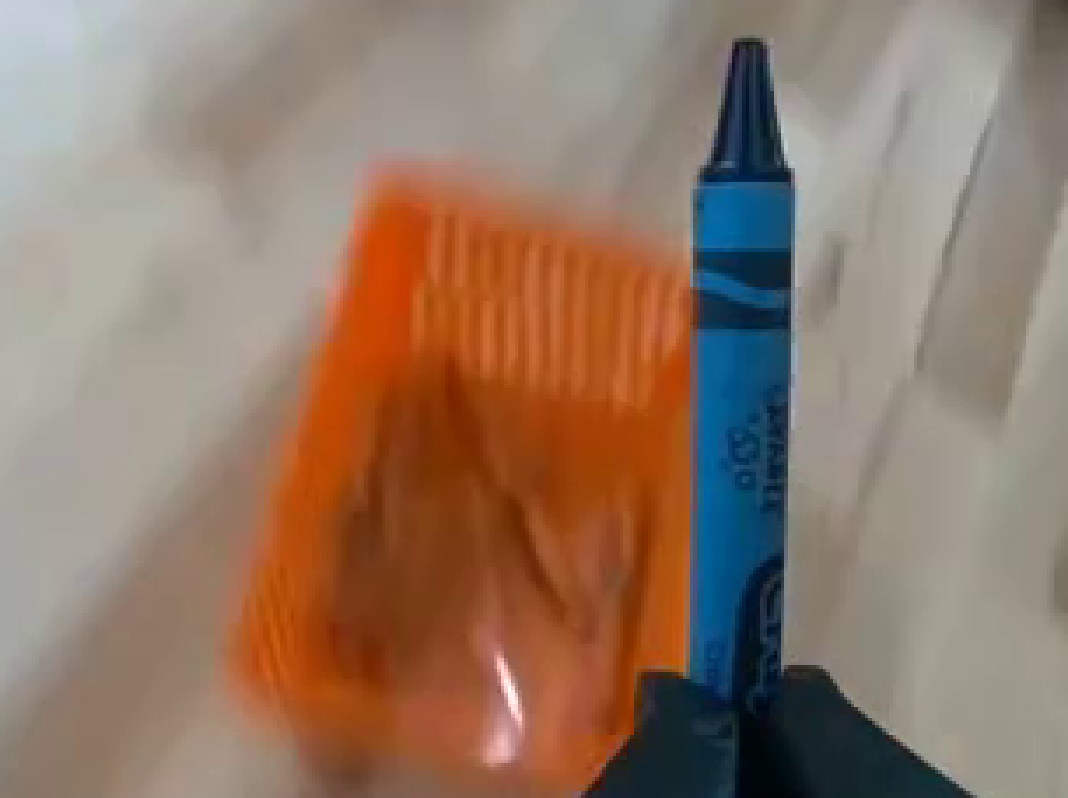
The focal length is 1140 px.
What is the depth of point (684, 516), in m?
0.336
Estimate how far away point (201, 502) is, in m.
0.304
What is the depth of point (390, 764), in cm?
28.9
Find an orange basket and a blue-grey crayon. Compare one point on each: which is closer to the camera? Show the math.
Orange basket: at (467, 593), depth ~ 31.3 cm
Blue-grey crayon: at (747, 194), depth ~ 9.2 cm
Depths: 9.2 < 31.3
Answer: blue-grey crayon
